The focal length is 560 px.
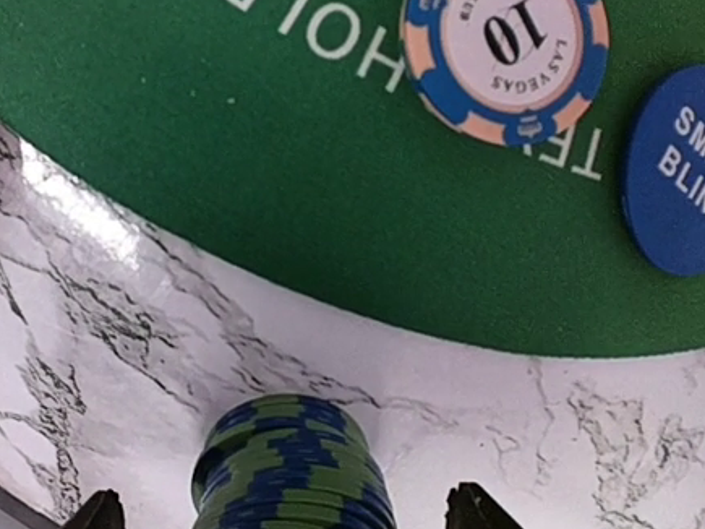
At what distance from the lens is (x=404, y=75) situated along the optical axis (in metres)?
0.10

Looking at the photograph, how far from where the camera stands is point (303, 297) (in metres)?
0.11

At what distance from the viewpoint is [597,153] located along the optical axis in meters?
0.11

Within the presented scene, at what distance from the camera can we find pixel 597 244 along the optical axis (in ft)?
0.39

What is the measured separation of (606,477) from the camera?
0.487ft

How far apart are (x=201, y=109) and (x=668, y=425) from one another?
15.3 centimetres

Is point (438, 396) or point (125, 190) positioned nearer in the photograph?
point (125, 190)

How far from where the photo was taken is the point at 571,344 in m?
0.13

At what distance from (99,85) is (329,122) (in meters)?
0.04

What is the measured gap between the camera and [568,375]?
0.432 feet

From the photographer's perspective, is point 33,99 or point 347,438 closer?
point 33,99

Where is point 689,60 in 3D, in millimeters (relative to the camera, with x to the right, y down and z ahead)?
(79, -45, 107)

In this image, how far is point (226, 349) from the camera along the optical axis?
116 mm

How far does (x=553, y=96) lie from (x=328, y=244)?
0.168ft

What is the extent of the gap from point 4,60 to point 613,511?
0.20 meters

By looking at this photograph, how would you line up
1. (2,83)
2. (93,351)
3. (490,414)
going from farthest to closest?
(490,414)
(93,351)
(2,83)

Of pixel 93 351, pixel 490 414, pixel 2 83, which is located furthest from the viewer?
pixel 490 414

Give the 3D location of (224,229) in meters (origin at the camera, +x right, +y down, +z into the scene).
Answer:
(-0.024, -0.007, 0.104)

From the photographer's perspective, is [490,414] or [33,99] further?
[490,414]

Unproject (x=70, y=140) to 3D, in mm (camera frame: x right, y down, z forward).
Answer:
(-53, -23, 94)

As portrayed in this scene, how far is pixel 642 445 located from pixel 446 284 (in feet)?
0.29

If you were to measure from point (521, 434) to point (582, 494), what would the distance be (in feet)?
0.12

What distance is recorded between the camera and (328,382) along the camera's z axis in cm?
12.2
